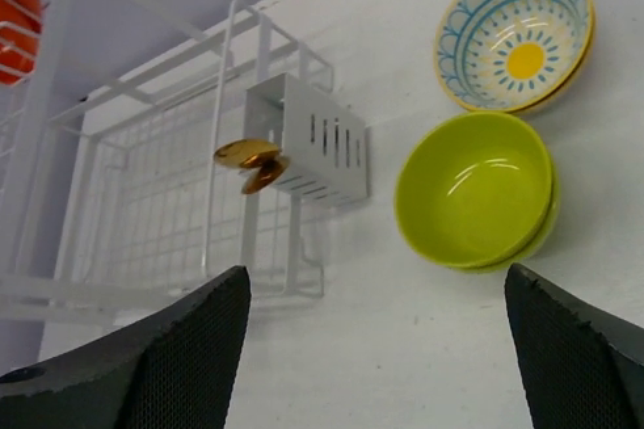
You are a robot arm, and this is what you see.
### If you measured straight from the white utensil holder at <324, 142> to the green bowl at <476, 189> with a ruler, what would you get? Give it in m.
about 0.137 metres

